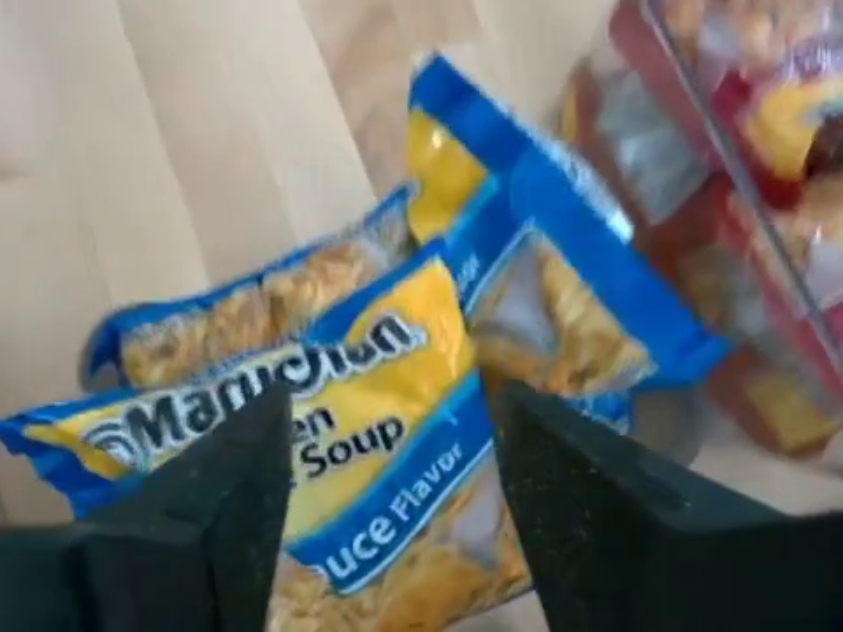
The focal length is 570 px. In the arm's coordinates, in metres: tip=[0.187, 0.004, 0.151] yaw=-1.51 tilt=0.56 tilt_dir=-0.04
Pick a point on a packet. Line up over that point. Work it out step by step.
Packet: at (415, 497)
Going straight down, the gripper lands at: (359, 422)
Gap right in the picture ≈ 0.018 m
Gap up in the picture ≈ -0.023 m
Picture right, in the arm's axes = (cos(yaw), sin(yaw)) = (cos(-1.51), sin(-1.51)) = (0.061, -0.998)
Picture up, in the arm's axes = (-sin(yaw), cos(yaw)) = (0.998, 0.061)
Move = gap right × picture right + gap up × picture up = 0.018 × (0.061, -0.998) + (-0.023) × (0.998, 0.061) = (-0.022, -0.019) m
Goal = tip + move = (0.187, 0.004) + (-0.022, -0.019) = (0.165, -0.015) m
Length of the move = √((-0.022)² + (-0.019)²) = 0.029 m
Lined up to begin with (within 0.02 m)? 0.029 ≥ 0.02, so no
